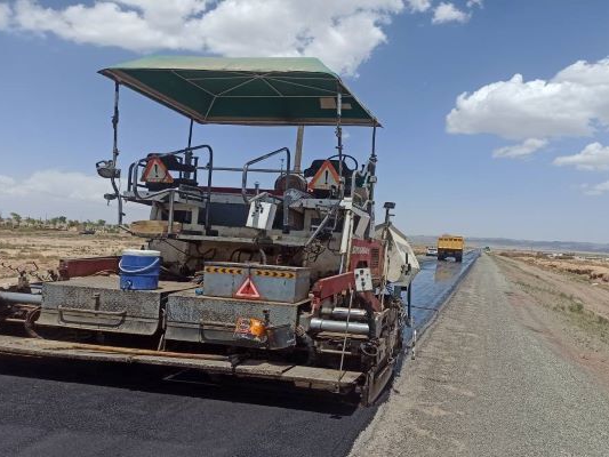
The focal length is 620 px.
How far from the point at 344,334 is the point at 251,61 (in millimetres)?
3176

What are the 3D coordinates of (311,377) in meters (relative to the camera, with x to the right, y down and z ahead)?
(0.06, 1.31, 5.40)

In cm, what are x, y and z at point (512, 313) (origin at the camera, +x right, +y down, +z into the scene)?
(609, 249, 1807)

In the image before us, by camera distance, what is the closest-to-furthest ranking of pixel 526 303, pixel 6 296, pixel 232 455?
pixel 232 455
pixel 6 296
pixel 526 303

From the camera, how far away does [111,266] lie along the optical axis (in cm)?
791

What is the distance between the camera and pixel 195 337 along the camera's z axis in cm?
585

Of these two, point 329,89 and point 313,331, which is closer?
point 313,331

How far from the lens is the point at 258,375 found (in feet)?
17.9

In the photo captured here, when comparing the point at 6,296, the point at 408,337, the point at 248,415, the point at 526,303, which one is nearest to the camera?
the point at 248,415

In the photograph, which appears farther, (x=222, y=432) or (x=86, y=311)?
(x=86, y=311)

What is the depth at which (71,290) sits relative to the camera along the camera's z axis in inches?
239

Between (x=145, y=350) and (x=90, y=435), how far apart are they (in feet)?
4.74

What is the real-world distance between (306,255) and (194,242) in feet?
4.85

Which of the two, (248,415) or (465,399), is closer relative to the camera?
(248,415)

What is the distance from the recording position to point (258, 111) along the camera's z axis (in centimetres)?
937

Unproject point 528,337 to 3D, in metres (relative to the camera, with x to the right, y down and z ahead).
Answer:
(4.76, 2.32, 13.12)

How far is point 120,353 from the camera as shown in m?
5.79

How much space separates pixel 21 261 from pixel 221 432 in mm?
23238

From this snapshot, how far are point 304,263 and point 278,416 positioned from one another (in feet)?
6.64

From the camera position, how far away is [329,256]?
7221 mm

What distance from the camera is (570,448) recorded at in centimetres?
568

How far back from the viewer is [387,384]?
24.3ft

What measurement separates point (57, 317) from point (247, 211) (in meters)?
2.43
